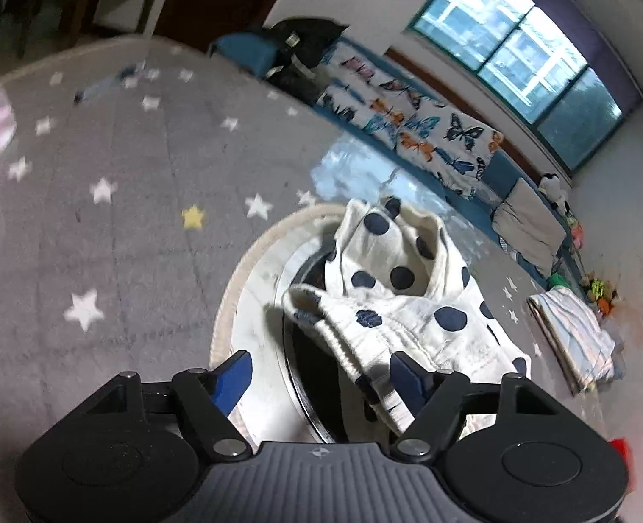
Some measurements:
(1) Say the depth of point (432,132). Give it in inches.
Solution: About 63.2 inches.
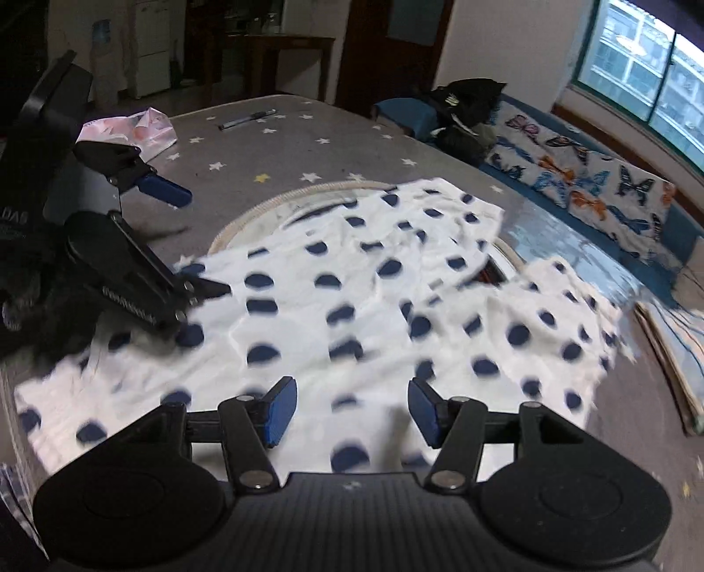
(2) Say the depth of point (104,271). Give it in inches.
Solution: About 5.0 inches.
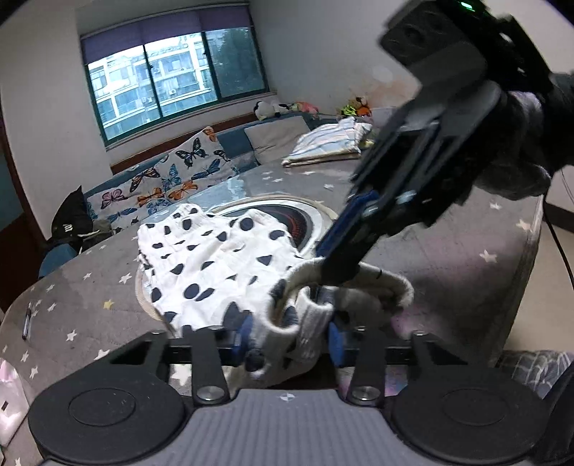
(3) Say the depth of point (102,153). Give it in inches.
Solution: About 64.6 inches.
